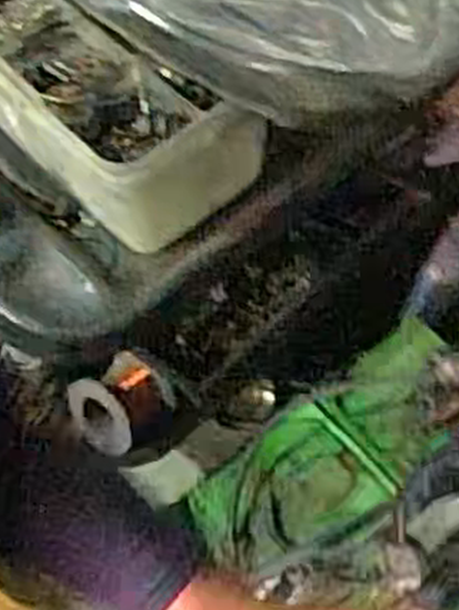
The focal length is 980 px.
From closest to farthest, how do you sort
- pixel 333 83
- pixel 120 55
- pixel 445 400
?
pixel 333 83 → pixel 120 55 → pixel 445 400

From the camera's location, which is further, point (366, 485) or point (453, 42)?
point (366, 485)

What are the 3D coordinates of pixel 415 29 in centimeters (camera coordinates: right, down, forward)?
(15.3, -22.7, 79.5)

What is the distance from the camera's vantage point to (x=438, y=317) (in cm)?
103.0

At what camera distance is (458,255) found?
1.075 metres

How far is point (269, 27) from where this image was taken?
724mm

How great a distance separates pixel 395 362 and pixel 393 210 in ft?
0.703

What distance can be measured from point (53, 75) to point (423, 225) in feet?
1.590

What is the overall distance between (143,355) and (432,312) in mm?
313

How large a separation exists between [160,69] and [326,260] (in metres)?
0.354

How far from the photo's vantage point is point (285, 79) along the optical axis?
0.695 meters

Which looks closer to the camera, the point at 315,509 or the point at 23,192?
the point at 23,192

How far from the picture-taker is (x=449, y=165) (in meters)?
1.116

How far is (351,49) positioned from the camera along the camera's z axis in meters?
0.721

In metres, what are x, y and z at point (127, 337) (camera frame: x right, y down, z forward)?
(-0.096, 0.031, 0.934)

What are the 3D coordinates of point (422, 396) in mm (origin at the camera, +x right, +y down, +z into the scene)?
(182, 86, 924)

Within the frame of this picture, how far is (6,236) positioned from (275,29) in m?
0.267

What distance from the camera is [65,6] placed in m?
0.812

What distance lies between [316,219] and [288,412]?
0.672 feet

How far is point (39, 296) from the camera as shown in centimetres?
76.6

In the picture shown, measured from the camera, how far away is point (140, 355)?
94.2 centimetres

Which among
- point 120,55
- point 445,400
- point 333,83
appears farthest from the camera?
point 445,400
